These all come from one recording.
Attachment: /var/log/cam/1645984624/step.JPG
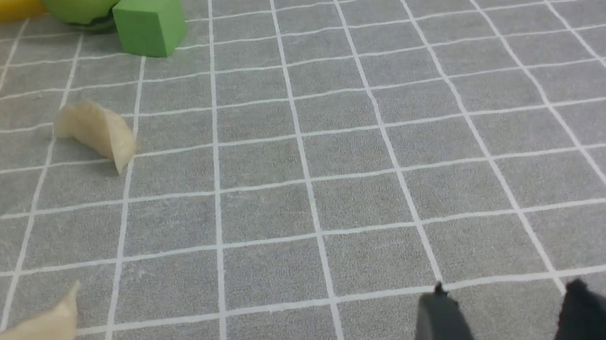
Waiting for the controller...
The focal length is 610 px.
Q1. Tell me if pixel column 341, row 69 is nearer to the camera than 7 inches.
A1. no

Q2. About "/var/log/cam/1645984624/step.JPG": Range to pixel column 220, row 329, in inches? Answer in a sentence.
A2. That's 10.0 inches.

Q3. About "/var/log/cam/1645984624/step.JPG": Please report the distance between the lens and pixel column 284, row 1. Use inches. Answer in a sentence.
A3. The depth is 18.6 inches.

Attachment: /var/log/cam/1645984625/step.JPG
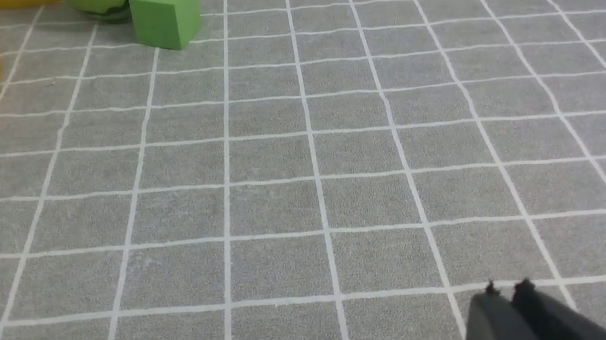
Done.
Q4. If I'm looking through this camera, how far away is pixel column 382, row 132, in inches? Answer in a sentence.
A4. Pixel column 382, row 132 sits about 13.8 inches away.

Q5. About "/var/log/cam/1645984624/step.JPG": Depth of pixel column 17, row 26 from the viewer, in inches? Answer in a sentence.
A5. I'd estimate 18.5 inches.

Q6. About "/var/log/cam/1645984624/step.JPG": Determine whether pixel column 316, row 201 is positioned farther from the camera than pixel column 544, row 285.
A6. yes

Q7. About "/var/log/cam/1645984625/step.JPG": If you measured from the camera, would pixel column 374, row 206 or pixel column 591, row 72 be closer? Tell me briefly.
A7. pixel column 374, row 206

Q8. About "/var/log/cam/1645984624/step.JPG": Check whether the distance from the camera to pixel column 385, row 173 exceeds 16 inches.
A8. no

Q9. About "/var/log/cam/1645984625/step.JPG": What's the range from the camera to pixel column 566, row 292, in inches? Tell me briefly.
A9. Roughly 10.4 inches.

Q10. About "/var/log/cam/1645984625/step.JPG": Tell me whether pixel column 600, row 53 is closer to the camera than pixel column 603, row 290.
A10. no

